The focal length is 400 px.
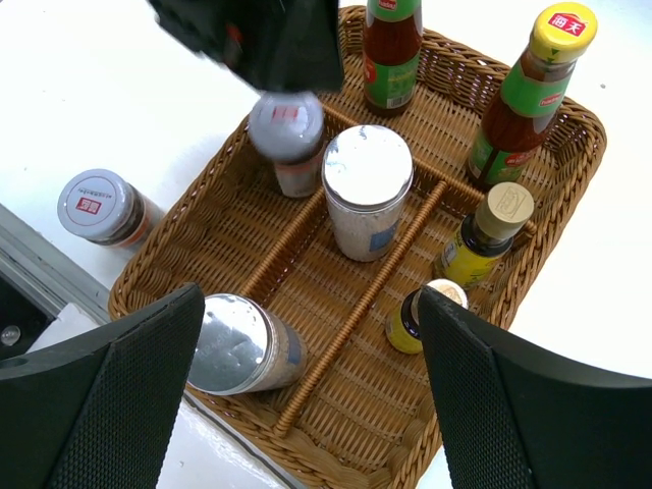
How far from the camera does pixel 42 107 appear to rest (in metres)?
0.478

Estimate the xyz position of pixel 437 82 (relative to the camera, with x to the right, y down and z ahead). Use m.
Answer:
(0.118, -0.179, 0.422)

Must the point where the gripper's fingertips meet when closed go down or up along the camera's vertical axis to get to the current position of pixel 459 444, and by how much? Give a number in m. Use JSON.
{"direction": "down", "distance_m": 0.034}

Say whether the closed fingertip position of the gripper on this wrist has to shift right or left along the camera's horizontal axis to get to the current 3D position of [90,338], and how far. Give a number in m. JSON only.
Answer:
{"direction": "left", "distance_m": 0.049}

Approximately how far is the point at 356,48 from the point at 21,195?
0.413 metres

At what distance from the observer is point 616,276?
37.4 centimetres

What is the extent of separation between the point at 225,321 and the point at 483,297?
0.809ft

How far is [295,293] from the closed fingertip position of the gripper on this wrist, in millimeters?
241

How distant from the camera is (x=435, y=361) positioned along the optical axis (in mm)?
126

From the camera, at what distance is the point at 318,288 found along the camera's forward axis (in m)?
0.387

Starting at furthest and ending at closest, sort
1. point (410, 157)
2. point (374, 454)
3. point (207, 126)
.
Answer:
point (207, 126), point (374, 454), point (410, 157)

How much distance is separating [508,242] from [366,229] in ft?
0.324

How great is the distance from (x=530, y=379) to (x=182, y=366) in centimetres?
10.5

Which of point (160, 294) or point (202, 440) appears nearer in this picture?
point (202, 440)

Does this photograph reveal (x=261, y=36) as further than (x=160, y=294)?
No

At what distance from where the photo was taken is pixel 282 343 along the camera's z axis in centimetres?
25.9

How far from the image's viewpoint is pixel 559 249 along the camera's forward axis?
385 millimetres

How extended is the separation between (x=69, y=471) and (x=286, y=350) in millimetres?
199

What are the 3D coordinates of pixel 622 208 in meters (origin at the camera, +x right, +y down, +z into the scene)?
(0.294, -0.042, 0.391)

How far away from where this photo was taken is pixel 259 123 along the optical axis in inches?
12.78

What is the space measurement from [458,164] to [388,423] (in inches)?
10.30

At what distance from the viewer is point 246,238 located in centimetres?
40.7

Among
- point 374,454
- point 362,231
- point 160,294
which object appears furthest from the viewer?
point 160,294

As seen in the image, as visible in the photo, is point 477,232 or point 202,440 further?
point 202,440

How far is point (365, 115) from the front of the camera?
43.5cm

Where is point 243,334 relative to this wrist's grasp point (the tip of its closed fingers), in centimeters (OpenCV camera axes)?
(-4.1, 3.2, 8.0)

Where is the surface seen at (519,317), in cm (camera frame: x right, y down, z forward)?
(18.0, 6.3, 37.1)
